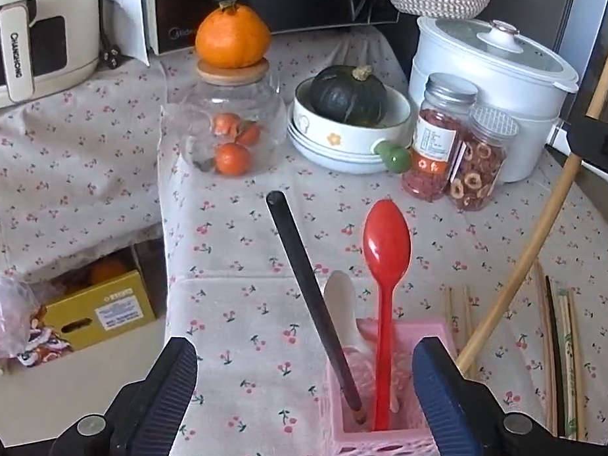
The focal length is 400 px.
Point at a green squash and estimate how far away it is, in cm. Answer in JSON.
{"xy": [352, 119], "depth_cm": 47.1}
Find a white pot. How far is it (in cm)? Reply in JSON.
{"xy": [496, 86], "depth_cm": 41.2}
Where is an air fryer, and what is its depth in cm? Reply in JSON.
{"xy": [20, 0], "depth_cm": 32.8}
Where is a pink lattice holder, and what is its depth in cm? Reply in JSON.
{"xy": [384, 443], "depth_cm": 19.8}
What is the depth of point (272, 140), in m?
0.535
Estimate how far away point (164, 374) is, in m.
0.093
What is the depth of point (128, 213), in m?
0.590
